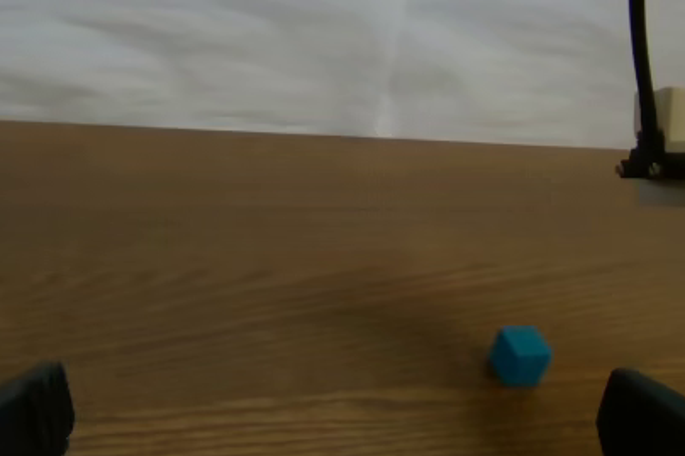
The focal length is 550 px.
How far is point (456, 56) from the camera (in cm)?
66.0
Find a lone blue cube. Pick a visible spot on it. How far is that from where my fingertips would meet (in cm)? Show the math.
Where the fingertips would meet: pixel (330, 401), depth ~ 9.6 cm
Lone blue cube: pixel (519, 356), depth ~ 34.5 cm
Ahead = object depth - fingertip depth = 34.5 - 9.6 = 24.9 cm
Right of the fingertips ~ 12.0 cm
Down from the fingertips ~ 6.4 cm
Straight-line distance = sqrt(ahead**2 + right**2 + down**2) = sqrt(24.9**2 + 12.0**2 + 6.4**2) = 28.4 cm
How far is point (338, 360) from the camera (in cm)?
35.2
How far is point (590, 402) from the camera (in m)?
0.35
